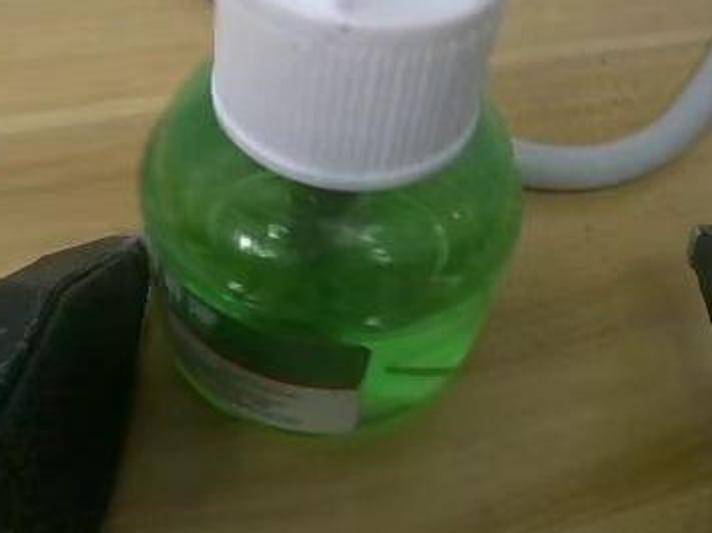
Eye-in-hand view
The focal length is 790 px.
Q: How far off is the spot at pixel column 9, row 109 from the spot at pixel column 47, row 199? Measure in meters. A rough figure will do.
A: Close to 0.02 m.
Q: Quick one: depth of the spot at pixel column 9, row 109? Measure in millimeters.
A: Somewhere near 127 mm.
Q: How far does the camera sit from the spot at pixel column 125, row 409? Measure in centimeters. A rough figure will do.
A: I'd say 9 cm.
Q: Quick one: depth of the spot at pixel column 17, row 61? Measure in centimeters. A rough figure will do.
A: The depth is 13 cm.
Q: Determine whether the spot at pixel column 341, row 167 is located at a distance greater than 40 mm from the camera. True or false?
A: True
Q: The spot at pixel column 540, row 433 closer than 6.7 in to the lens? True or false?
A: True
